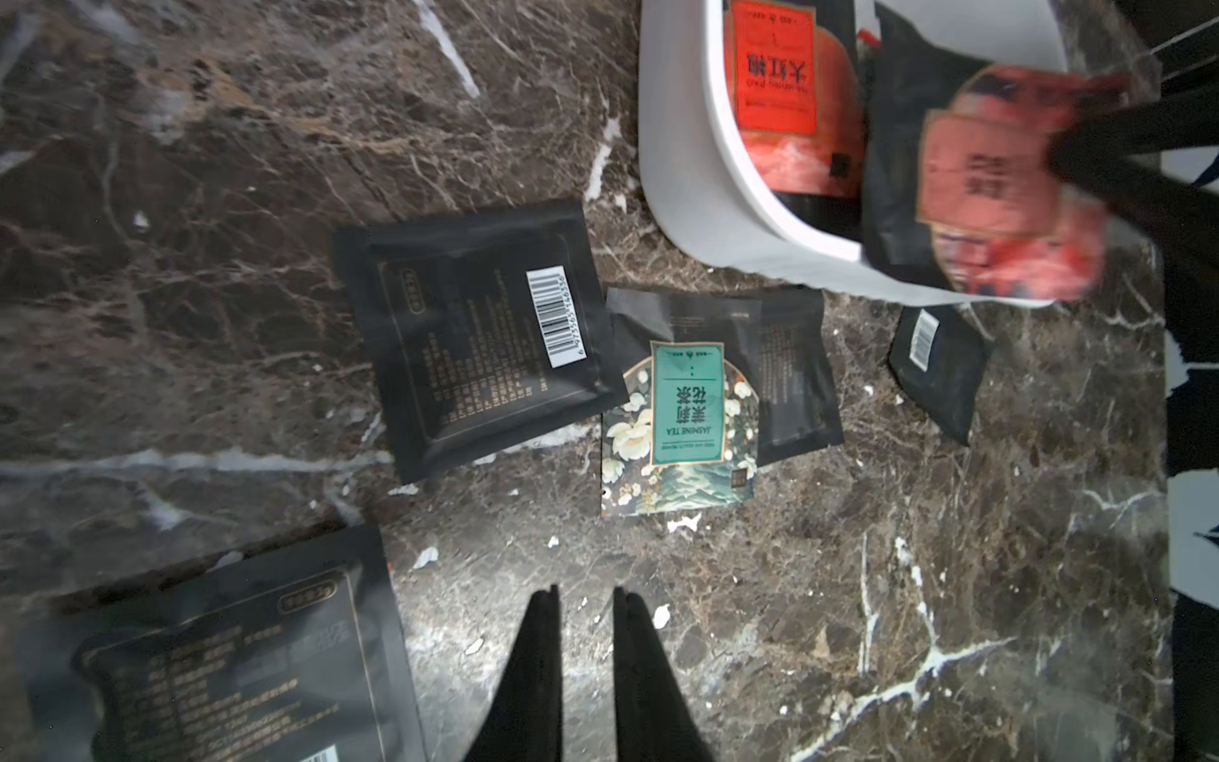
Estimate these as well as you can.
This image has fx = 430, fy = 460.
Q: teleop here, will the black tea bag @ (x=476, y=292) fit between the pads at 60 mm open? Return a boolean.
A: False
